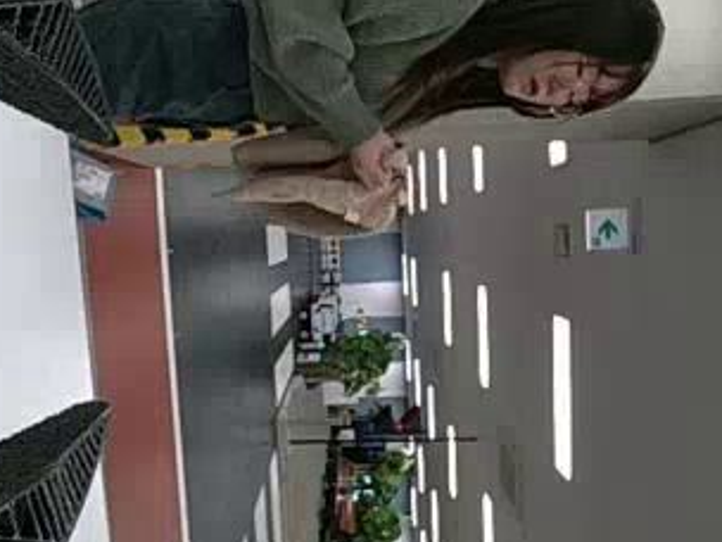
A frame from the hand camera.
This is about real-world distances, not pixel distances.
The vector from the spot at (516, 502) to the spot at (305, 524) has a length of 11.4 ft.
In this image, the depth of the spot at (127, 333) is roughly 7.9 ft.
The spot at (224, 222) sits 14.6 ft from the camera.
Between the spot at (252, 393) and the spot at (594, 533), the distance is 10.5 ft.
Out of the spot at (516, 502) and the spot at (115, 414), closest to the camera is the spot at (115, 414).
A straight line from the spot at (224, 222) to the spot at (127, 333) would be 7.1 ft long.
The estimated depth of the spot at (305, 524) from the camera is 25.0 ft.
